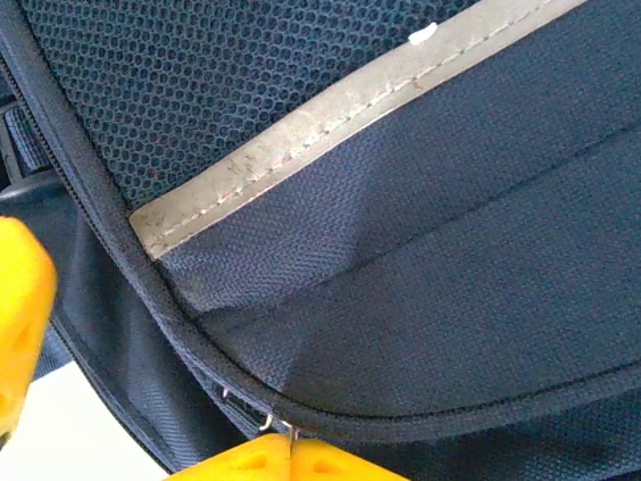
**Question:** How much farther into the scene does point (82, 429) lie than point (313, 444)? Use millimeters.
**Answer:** 122 mm behind.

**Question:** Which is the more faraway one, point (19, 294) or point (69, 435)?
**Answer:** Point (69, 435) is deeper.

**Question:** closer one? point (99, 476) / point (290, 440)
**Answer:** Looks like point (290, 440).

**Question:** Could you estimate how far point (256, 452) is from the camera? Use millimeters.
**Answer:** Looks like 81 mm.

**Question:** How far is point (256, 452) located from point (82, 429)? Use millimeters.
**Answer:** Around 160 mm, point to point.

